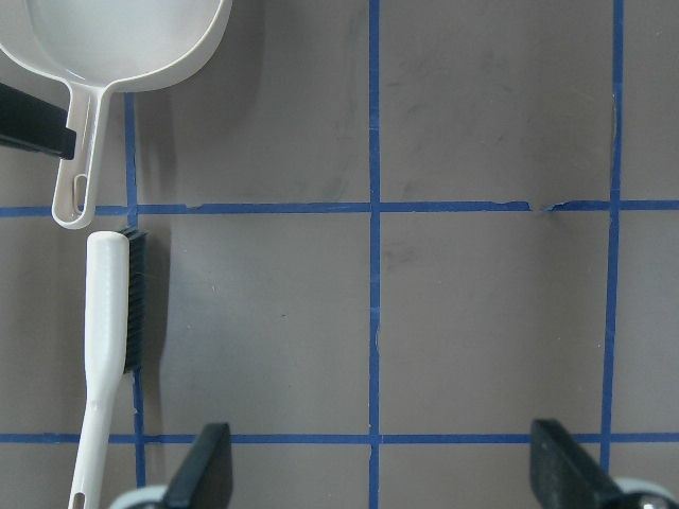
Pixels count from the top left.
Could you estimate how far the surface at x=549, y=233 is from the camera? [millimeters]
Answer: 488 mm
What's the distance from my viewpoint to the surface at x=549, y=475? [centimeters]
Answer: 13.2 cm
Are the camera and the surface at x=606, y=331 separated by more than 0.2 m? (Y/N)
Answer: Y
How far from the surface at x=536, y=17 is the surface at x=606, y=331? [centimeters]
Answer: 31.8 cm
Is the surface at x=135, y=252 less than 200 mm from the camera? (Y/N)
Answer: N
